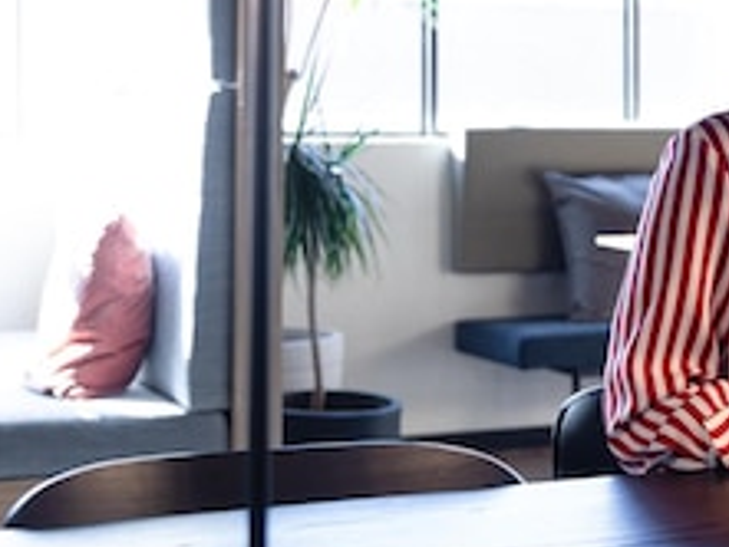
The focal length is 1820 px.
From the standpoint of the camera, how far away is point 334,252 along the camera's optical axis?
4.79 metres

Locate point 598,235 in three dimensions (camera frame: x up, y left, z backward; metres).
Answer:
(0.11, -0.71, -5.55)

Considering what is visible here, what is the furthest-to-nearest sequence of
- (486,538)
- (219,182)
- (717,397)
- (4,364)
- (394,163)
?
(394,163) → (4,364) → (219,182) → (717,397) → (486,538)

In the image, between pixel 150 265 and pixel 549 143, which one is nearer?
pixel 150 265

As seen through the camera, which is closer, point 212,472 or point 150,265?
point 212,472

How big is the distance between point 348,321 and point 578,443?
12.2ft

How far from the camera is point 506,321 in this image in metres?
5.78

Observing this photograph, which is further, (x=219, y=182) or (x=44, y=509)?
(x=219, y=182)

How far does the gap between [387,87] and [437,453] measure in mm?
4297

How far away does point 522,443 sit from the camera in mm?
5957

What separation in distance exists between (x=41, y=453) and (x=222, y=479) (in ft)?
6.79

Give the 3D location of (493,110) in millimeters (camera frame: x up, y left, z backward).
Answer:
(553, -433, -6164)

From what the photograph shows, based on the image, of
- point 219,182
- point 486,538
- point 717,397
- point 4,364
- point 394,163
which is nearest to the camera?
point 486,538

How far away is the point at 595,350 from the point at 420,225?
29.3 inches

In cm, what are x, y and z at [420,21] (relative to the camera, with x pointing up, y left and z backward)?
(83, -18, -599)

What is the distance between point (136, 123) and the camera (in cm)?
430

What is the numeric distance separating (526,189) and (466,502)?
422cm

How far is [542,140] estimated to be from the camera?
227 inches

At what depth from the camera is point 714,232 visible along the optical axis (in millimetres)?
1908

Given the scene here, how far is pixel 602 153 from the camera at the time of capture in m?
5.86

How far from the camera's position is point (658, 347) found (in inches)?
73.4

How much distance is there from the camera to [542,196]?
5.78m

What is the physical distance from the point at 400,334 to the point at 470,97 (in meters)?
0.89
